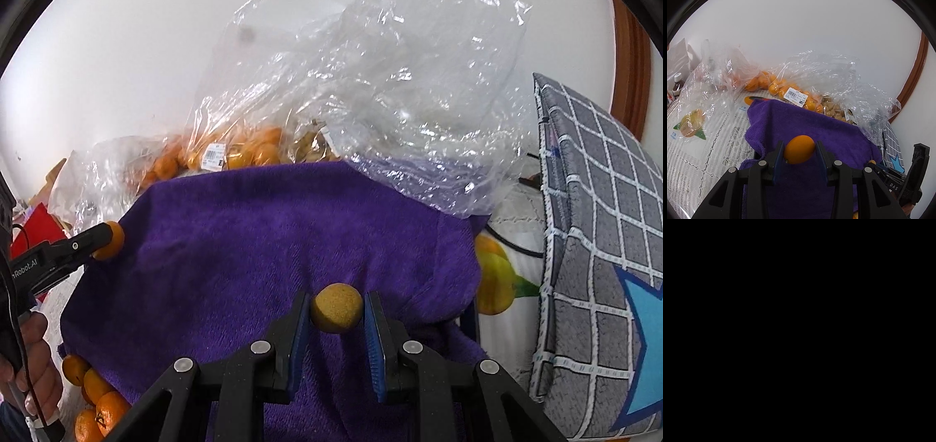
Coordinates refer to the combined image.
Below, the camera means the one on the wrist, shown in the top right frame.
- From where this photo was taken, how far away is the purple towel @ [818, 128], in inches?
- Somewhere near 9.5 in.
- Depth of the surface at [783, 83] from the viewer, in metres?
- The depth is 0.275 m.
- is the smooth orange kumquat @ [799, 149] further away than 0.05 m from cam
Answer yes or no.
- Yes.
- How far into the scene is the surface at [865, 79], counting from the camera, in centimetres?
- It's about 37.4 cm away.
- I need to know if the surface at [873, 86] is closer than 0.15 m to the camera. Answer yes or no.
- No.
